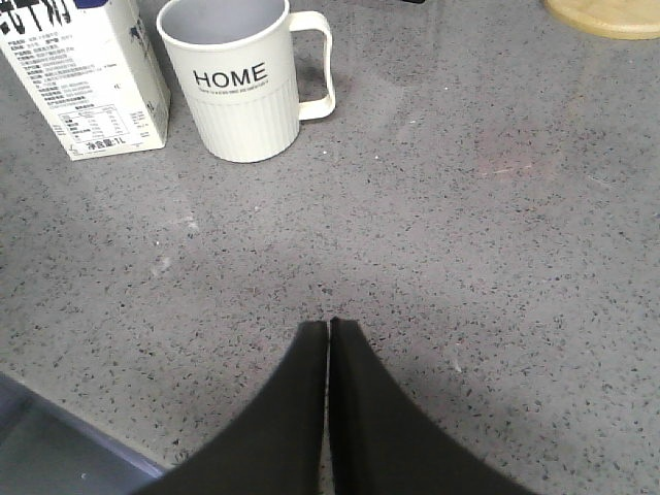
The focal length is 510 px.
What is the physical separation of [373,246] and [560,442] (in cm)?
14.4

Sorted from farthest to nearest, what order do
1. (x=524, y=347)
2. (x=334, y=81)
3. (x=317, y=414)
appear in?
(x=334, y=81)
(x=524, y=347)
(x=317, y=414)

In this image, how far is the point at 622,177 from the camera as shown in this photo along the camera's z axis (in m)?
0.34

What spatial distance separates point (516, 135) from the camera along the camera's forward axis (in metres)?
0.37

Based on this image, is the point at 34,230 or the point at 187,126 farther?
the point at 187,126

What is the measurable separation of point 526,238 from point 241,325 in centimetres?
18.0

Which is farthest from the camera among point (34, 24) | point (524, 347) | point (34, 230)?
point (34, 230)

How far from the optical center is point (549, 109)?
0.39 m

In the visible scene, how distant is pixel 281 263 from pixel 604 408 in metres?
0.19

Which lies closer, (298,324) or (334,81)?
(298,324)

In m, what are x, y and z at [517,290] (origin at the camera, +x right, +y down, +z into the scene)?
(0.109, 0.031, 0.292)

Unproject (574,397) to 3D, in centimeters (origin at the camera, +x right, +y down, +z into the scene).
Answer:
(12.2, 8.0, 25.2)

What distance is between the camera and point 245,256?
32.1 centimetres

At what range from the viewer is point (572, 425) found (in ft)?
0.80

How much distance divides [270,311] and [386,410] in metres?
0.22

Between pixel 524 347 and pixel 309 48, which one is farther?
pixel 309 48

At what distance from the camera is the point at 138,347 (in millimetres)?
287

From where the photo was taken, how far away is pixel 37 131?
0.41 meters

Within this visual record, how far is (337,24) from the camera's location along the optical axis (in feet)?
1.59

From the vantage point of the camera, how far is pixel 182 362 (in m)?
0.28

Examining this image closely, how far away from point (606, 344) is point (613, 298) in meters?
0.03

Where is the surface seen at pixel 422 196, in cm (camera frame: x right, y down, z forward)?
(6.4, -2.6, 34.2)

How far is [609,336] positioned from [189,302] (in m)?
0.23
